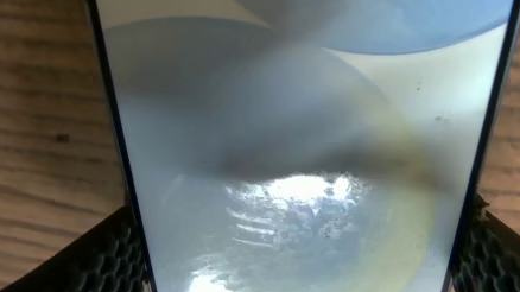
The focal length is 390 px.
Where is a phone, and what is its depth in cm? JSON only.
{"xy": [304, 36], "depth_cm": 6.6}
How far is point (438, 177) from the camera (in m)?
0.078
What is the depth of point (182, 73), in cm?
7.0
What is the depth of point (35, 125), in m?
0.085
